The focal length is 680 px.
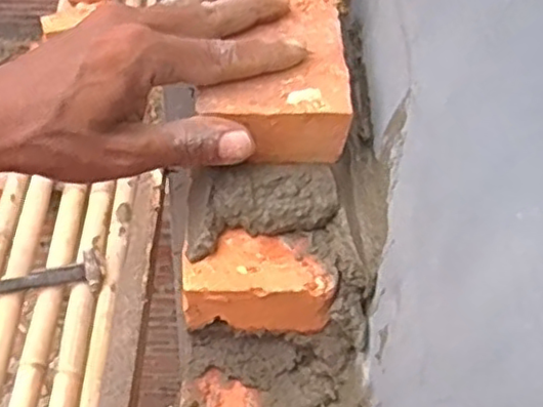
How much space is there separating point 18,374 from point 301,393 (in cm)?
127.4

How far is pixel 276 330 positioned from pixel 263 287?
3.8cm

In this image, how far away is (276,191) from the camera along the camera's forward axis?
0.357 metres

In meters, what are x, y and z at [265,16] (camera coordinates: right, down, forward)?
(-0.003, -0.101, 0.375)

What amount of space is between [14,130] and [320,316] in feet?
0.591

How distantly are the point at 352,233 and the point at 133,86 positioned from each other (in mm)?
134

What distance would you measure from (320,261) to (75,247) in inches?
57.41

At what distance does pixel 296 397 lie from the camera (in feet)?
1.230

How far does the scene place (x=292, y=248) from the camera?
1.184ft

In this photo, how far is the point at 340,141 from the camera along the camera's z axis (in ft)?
1.181

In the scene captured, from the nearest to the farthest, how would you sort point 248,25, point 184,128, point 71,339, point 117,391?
point 184,128 → point 248,25 → point 117,391 → point 71,339

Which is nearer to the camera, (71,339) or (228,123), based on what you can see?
(228,123)

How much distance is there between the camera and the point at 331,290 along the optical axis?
347 millimetres

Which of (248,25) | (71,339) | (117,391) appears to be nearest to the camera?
(248,25)

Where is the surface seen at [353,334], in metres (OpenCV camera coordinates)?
(0.042, 0.066, 0.348)

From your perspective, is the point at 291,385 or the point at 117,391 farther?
the point at 117,391

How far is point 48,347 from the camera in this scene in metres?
1.516

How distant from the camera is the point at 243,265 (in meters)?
0.353

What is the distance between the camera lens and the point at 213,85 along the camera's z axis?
34.7 cm

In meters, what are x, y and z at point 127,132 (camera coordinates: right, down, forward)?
(-0.069, -0.034, 0.325)

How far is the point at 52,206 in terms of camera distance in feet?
5.995

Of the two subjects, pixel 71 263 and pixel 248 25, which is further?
pixel 71 263

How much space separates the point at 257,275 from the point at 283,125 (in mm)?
77
